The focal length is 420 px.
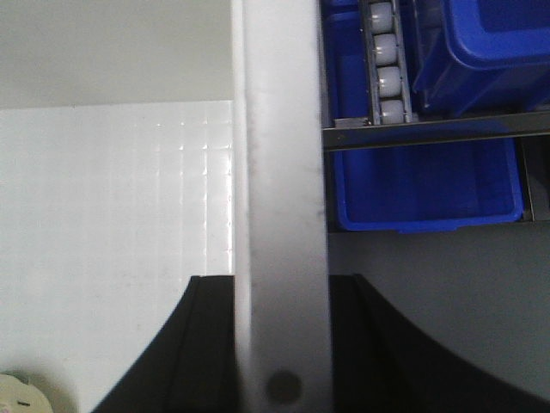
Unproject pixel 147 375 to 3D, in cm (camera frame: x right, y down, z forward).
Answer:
(-2.2, 3.2, 7.5)

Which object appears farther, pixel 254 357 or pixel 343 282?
pixel 343 282

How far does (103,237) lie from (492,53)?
304 millimetres

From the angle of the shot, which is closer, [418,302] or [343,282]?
[343,282]

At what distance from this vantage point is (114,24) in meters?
0.238

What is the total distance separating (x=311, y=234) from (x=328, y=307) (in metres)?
0.012

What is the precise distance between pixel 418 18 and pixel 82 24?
31.7 cm

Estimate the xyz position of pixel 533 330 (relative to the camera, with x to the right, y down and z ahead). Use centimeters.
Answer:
(58.6, 31.4, 97.8)

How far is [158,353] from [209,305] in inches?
0.67

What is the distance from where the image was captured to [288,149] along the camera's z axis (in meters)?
0.076

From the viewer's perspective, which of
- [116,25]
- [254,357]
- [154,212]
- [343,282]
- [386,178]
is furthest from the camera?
[386,178]

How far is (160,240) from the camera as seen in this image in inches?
12.36

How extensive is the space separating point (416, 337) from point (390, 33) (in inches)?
17.21

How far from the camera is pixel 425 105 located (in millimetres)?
414

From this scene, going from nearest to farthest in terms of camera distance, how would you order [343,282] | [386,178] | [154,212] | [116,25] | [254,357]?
1. [254,357]
2. [343,282]
3. [116,25]
4. [154,212]
5. [386,178]

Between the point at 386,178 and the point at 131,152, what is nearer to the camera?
the point at 131,152

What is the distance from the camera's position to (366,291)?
0.102m

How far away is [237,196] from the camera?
0.249ft

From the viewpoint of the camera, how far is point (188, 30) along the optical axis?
0.251 meters

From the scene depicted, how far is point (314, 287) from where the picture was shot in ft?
0.237

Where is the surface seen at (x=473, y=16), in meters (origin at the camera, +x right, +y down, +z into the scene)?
(0.136, -0.121, 0.296)

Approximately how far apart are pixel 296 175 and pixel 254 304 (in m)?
0.023

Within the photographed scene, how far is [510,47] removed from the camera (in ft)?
0.953
